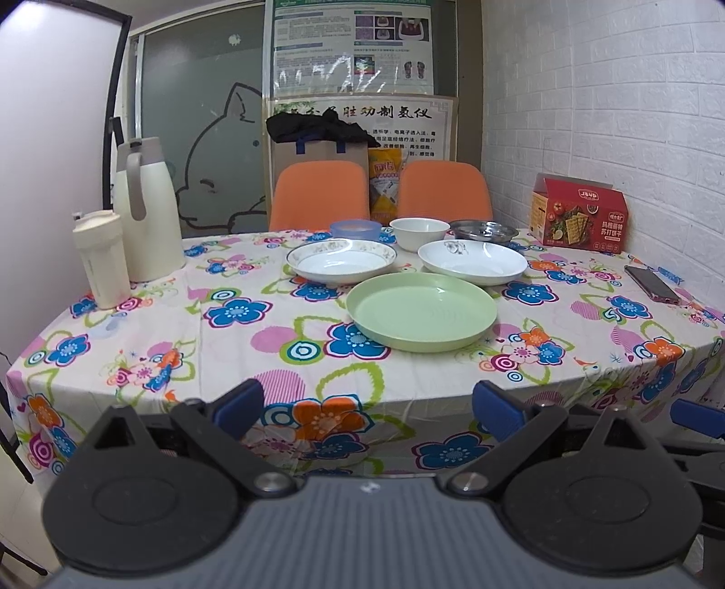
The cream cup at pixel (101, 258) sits 15.1 in from the camera.
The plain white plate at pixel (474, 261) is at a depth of 22.9 in.
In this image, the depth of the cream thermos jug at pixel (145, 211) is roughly 17.6 in.
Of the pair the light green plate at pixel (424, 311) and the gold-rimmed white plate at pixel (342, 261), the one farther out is the gold-rimmed white plate.
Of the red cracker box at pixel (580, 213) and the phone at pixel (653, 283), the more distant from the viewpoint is the red cracker box.
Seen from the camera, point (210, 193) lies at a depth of 63.5 in.
